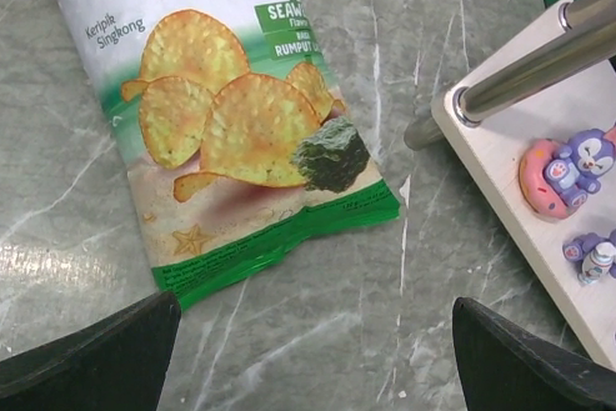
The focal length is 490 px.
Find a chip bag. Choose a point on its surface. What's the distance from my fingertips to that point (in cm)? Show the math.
Where the fingertips would meet: at (312, 305), depth ≈ 14.9 cm
Chip bag: at (249, 161), depth ≈ 26.9 cm
Ahead = object depth - fingertip depth = 26.9 - 14.9 = 12.0 cm
Right of the fingertips ≈ -4.0 cm
Down from the fingertips ≈ -6.4 cm
Straight-line distance = √(ahead² + right² + down²) = √(12.0² + (-4.0)² + (-6.4)²) = 14.2 cm
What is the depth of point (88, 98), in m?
0.305
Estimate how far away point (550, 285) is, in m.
0.383
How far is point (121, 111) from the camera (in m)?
0.261
